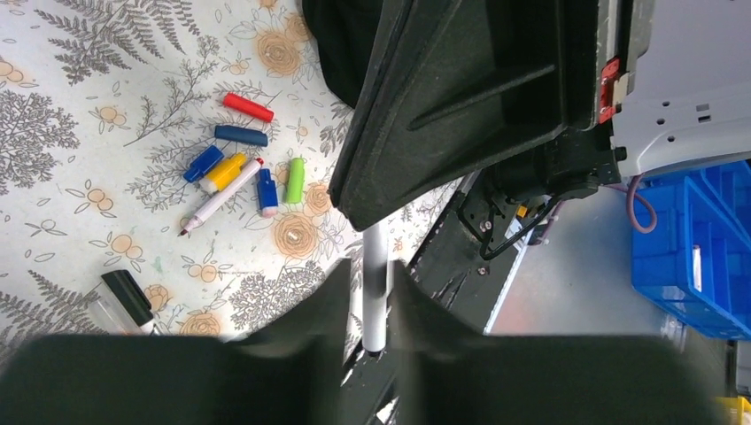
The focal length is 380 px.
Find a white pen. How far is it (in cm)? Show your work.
Location: (220, 198)
Edge pixels: (180, 236), (262, 158)
Size in the image = √((262 − 180)² + (236 − 158)²) = 113 px
Physical size ≈ 8.8 cm
Depth = focal length × physical size ÷ size in the image = 380 × 8.8 ÷ 113 = 29.6 cm
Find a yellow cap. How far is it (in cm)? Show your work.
Location: (225, 173)
Edge pixels: (213, 183), (244, 154)
Size in the image = √((244 − 213)² + (183 − 154)²) = 42 px
Physical size ≈ 3.4 cm
Depth = focal length × physical size ÷ size in the image = 380 × 3.4 ÷ 42 = 30.8 cm
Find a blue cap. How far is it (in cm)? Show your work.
Location: (205, 163)
Edge pixels: (186, 180), (219, 149)
Size in the image = √((219 − 186)² + (180 − 149)²) = 45 px
Physical size ≈ 3.4 cm
Depth = focal length × physical size ÷ size in the image = 380 × 3.4 ÷ 45 = 28.7 cm
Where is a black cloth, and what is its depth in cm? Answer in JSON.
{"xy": [343, 19], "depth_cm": 36.3}
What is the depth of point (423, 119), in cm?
11.7
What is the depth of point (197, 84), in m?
0.308
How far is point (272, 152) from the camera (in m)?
0.334
